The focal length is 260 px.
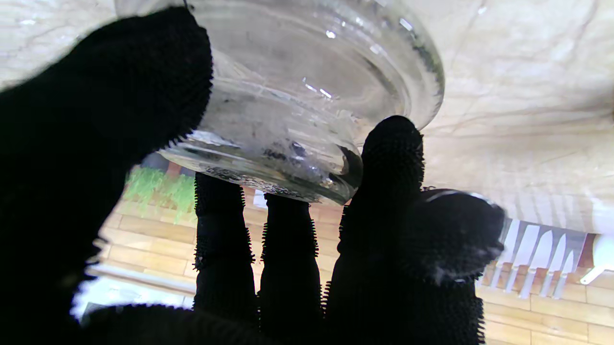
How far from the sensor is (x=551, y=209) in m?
0.316

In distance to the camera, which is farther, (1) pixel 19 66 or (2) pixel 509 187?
(2) pixel 509 187

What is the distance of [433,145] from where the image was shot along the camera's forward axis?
0.643ft

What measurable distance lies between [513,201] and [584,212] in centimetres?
8.8

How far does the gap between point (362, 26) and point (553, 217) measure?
0.431 metres

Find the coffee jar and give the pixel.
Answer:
(307, 101)

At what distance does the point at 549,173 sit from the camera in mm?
211

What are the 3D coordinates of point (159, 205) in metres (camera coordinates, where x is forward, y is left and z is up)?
(0.498, 0.266, -0.046)

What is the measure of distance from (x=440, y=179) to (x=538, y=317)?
35.8cm

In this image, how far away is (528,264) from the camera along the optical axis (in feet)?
1.446

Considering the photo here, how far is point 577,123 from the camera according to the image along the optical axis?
0.447 ft

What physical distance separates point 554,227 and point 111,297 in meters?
0.781

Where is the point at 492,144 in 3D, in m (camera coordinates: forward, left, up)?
(0.178, -0.132, 0.025)

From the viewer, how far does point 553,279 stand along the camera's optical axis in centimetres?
42.7

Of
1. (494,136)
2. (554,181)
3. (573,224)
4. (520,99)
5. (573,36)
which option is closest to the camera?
(573,36)

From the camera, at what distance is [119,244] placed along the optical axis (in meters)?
0.480

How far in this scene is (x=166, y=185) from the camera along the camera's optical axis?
19.99 inches

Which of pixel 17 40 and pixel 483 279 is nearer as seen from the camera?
pixel 17 40
